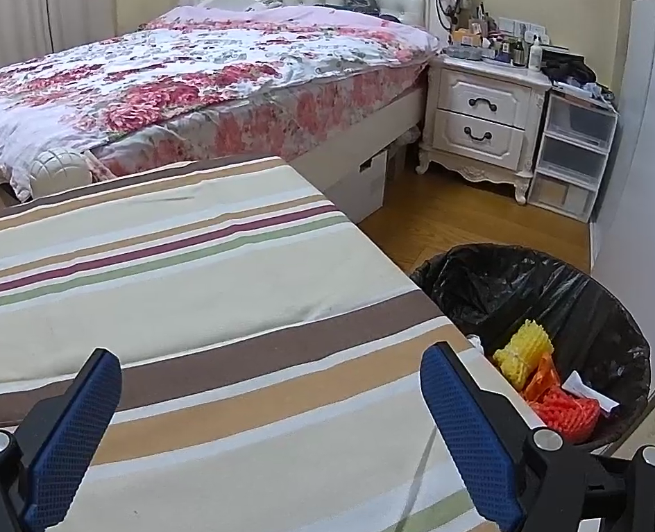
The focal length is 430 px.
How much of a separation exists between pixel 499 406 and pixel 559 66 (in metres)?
1.920

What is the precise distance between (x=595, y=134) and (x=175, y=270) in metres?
1.842

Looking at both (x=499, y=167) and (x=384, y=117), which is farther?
(x=499, y=167)

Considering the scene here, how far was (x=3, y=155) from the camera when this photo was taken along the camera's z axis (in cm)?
53.6

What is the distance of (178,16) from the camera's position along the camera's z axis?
82.86 inches

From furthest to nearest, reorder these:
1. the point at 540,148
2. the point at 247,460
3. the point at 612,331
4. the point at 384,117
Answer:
the point at 540,148 → the point at 384,117 → the point at 612,331 → the point at 247,460

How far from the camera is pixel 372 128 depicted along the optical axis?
4.626 ft

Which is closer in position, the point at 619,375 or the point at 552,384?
the point at 619,375

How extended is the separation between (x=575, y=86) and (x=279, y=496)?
1.873 metres

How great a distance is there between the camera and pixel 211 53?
1.137 m

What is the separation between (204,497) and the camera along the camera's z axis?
0.571 ft

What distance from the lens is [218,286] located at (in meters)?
0.295

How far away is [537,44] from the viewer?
1614 millimetres

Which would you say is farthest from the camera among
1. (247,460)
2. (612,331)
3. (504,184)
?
(504,184)

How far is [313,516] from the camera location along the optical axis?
0.564ft

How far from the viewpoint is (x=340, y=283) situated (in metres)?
0.303

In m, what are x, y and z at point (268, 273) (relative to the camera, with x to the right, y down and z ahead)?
(-0.042, 0.006, 0.308)

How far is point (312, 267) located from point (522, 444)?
0.249 metres

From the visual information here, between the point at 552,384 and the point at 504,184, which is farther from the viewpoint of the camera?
the point at 504,184

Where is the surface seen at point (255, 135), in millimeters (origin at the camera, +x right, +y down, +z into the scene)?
(-153, -284, 888)

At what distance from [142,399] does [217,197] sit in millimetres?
231

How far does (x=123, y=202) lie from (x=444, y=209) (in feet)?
4.951

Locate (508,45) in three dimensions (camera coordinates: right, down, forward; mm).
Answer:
(898, -1019, 1704)
